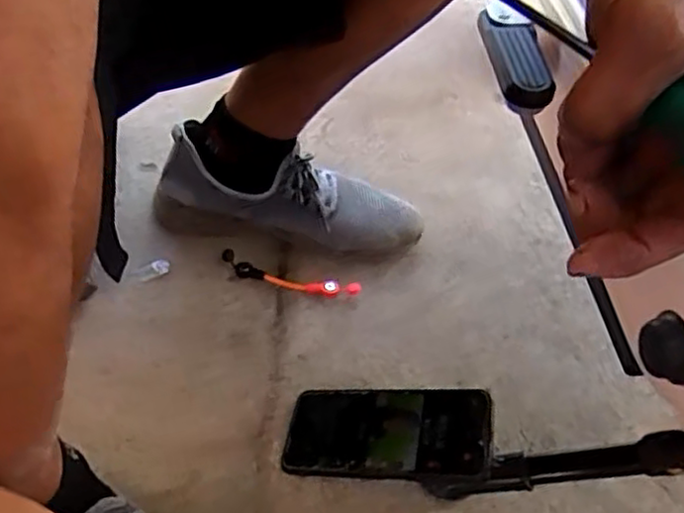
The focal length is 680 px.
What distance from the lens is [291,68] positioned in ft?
1.657

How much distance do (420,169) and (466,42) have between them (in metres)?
0.297

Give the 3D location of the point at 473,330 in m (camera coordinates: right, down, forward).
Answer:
(0.126, 0.072, 0.682)

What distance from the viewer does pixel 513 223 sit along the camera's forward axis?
30.83 inches

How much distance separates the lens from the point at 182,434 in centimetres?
57.0

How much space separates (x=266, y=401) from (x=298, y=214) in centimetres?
18.4

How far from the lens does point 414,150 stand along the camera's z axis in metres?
0.840

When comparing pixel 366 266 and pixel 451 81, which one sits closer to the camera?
pixel 366 266

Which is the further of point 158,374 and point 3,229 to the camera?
point 158,374

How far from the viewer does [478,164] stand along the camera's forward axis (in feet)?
2.758

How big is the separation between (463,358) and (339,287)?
13.4 cm

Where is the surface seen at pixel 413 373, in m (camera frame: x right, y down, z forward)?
(0.063, 0.106, 0.629)

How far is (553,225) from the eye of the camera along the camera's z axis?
0.783 meters

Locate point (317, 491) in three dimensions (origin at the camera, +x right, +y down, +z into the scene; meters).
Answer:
(-0.020, 0.188, 0.543)

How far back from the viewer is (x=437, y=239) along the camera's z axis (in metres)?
0.750

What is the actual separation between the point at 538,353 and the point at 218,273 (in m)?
0.318

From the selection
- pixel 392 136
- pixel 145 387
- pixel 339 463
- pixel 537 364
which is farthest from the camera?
pixel 392 136

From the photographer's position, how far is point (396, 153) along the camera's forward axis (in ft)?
2.683

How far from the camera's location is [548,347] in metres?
0.682

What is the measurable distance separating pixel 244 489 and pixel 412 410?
0.487ft

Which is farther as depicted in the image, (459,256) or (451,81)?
(451,81)

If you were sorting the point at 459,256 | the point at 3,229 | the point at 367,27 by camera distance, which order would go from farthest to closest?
the point at 459,256, the point at 367,27, the point at 3,229

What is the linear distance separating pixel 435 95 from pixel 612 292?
50.5 centimetres
